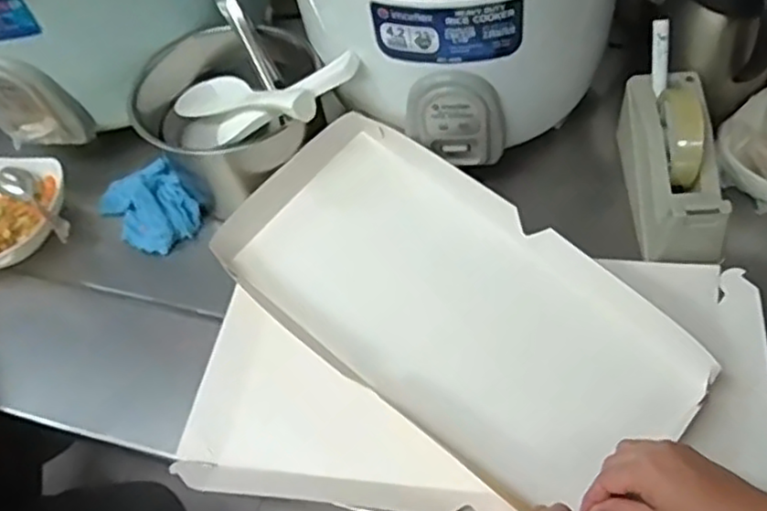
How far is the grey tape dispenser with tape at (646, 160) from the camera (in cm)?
68.0
